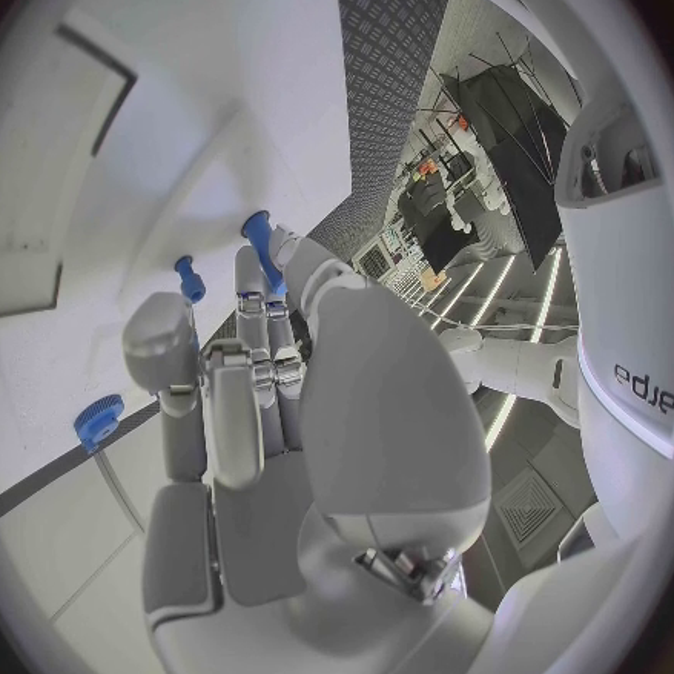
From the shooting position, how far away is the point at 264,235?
0.379 ft

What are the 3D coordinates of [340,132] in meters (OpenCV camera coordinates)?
(0.004, -0.101, 0.104)

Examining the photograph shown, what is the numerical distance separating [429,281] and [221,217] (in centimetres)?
351.4

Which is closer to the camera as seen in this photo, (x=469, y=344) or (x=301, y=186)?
(x=301, y=186)

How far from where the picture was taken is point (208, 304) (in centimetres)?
16.2

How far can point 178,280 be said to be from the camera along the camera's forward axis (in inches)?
4.09

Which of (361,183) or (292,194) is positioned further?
(361,183)

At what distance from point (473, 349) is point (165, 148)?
0.49 metres

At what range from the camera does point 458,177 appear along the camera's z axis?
5.680ft

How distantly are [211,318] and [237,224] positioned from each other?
0.12m

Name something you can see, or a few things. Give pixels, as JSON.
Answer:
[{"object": "gear", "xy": [97, 416]}]

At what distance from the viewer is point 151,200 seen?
0.170ft

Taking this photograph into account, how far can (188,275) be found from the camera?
0.305 ft

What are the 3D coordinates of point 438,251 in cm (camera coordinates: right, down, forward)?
(138.2, -91.1, 253.3)

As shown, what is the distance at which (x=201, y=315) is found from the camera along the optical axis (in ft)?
0.55

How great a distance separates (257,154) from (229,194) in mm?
22

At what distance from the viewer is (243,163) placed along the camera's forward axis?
0.246 feet

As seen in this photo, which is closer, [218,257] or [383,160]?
[218,257]
